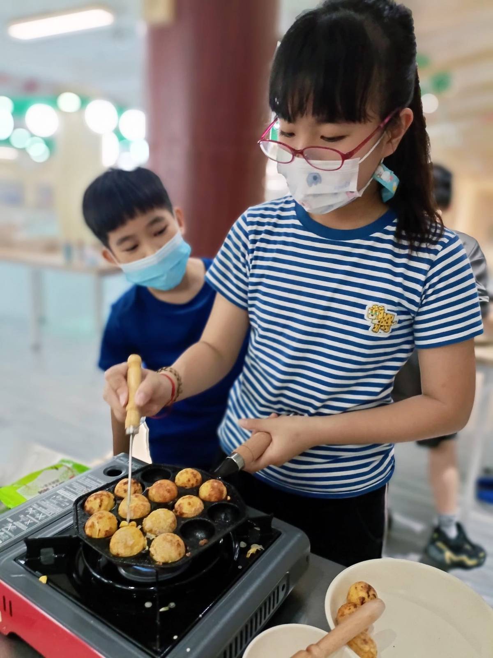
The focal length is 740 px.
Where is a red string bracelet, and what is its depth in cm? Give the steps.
Pixel: (171, 398)
Opposite edges: (158, 420), (171, 377)
Apparent size = sqrt((171 - 158)**2 + (420 - 377)**2) = 45 px
Actual size ~ 5.6 cm
Distance from the camera = focal length * actual size / apparent size = 740 * 5.6 / 45 = 92.1 cm
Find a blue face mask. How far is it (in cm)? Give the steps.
Pixel: (160, 266)
Opposite edges: (127, 280), (190, 251)
Apparent size = sqrt((190 - 127)**2 + (280 - 251)**2) = 69 px
Actual size ~ 11.3 cm
Distance from the camera = focal length * actual size / apparent size = 740 * 11.3 / 69 = 121.2 cm
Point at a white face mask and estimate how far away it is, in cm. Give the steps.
Pixel: (323, 184)
Opposite edges: (288, 186), (377, 178)
Apparent size = sqrt((377 - 288)**2 + (186 - 178)**2) = 89 px
Actual size ~ 10.3 cm
Distance from the camera = focal length * actual size / apparent size = 740 * 10.3 / 89 = 85.6 cm
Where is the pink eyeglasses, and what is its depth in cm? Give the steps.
Pixel: (314, 152)
Opposite edges: (265, 153), (397, 111)
Apparent size = sqrt((397 - 265)**2 + (153 - 111)**2) = 139 px
Actual size ~ 15.6 cm
Distance from the camera = focal length * actual size / apparent size = 740 * 15.6 / 139 = 83.1 cm
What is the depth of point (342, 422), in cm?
86.0
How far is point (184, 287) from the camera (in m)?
1.25
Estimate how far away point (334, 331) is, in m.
0.88
